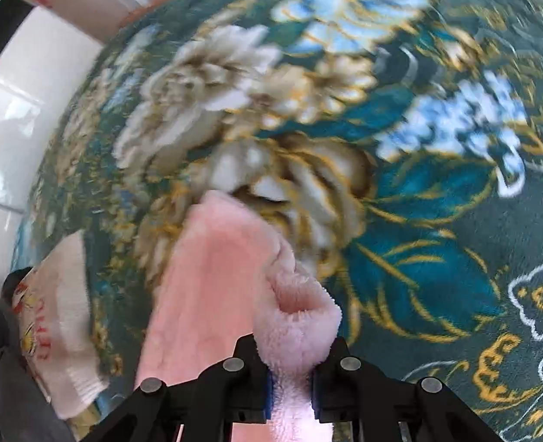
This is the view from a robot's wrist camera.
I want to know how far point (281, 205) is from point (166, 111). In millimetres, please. 240
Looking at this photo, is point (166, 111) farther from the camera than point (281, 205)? yes
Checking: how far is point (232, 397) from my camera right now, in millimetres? 66
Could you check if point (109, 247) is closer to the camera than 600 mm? yes
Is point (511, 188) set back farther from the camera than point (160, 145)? no
